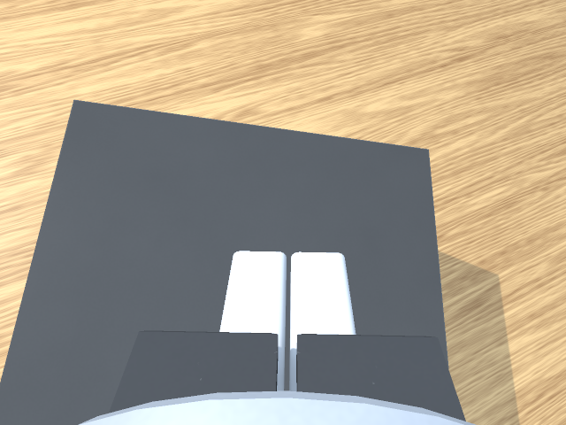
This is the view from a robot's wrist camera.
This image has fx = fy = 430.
What's the range from the camera to the box at (180, 231) in cm? Return JSON. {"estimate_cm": 16.6}
For this image, is pixel (228, 166) less than 40 cm away from the camera? Return JSON. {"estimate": true}
Please tell me the depth of pixel (355, 19) as seen from the camera. Report lengths in cm. Return JSON. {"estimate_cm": 35.6}
Could you work out the distance between pixel (228, 166) and the box at (180, 231) in cm? Return JSON. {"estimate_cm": 3.4}
how far between pixel (178, 13) and pixel (529, 285)
Report lengths in cm. Return JSON. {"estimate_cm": 32.2}
Identify the one closer to the camera: pixel (121, 90) or pixel (402, 79). Return JSON. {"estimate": "pixel (121, 90)"}
How far does the camera sit from pixel (72, 289) in cm? Return JSON. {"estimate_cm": 15.2}
